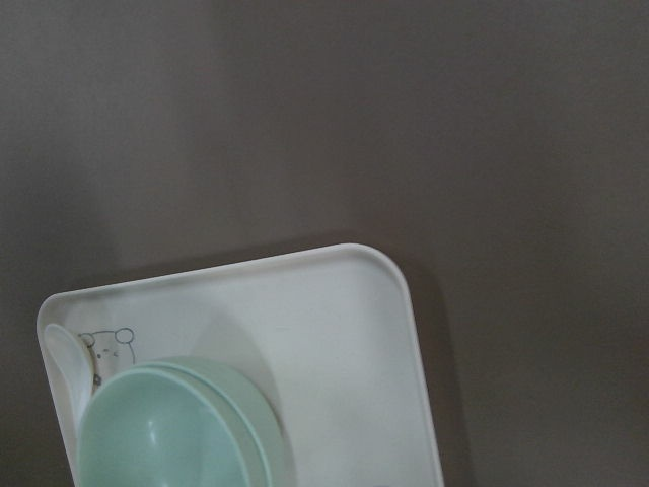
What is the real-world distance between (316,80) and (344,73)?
17 millimetres

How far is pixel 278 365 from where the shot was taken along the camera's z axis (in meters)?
0.304

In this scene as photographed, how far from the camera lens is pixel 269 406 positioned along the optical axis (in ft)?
1.020

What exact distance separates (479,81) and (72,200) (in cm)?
29.7

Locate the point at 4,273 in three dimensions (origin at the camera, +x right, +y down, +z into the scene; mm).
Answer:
(-268, 26, 390)

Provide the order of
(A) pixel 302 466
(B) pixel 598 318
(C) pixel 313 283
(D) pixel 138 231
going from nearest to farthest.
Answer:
(B) pixel 598 318, (C) pixel 313 283, (A) pixel 302 466, (D) pixel 138 231

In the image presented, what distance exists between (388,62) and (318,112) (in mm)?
48

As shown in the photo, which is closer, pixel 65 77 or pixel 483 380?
pixel 483 380

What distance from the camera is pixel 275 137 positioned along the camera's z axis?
0.287 meters

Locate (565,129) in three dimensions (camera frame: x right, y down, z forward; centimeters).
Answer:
(11.9, -5.6, 23.1)

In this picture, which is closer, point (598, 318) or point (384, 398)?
point (598, 318)

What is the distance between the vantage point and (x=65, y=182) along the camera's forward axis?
35.3cm

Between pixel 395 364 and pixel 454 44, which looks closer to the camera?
pixel 454 44

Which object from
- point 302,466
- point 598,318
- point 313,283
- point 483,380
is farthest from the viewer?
point 302,466

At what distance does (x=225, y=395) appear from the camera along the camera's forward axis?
251 mm

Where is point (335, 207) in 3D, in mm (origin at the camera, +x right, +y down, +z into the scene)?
(6, -20, 279)

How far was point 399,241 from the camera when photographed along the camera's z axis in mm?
268

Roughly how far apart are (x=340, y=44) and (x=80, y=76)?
197 millimetres

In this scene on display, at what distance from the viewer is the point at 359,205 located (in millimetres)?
273

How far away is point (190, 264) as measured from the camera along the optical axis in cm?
32.2

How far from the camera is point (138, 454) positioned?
0.972 feet

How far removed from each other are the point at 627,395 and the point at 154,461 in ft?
0.914

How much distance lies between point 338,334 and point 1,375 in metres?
0.322
